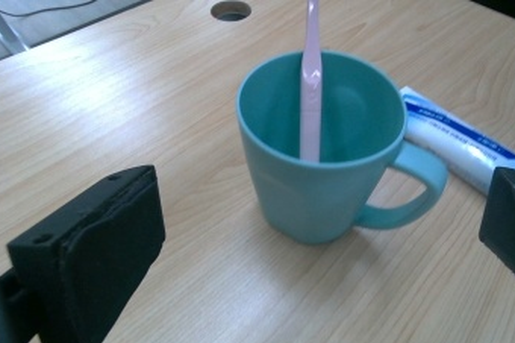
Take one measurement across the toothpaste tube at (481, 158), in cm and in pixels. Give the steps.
Physical span ~ 3.9 cm
Edge pixels: (468, 182), (493, 139)
Span in pixels = sqrt((493 - 468)**2 + (182 - 139)**2) = 50 px
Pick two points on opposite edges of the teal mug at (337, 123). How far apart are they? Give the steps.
Physical span ~ 11.0 cm
Edge pixels: (322, 55), (360, 226)
Span in pixels = sqrt((360 - 322)**2 + (226 - 55)**2) = 175 px
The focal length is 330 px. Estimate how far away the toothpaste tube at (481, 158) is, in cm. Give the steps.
Depth = focal length * physical span / span in pixels = 330 * 3.9 / 50 = 25.7 cm
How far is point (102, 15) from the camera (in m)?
1.392
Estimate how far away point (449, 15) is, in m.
0.416
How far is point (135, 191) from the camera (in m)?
0.074
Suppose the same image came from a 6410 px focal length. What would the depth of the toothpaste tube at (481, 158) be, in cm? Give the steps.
Depth = focal length * physical span / span in pixels = 6410 * 3.9 / 50 = 500.0 cm
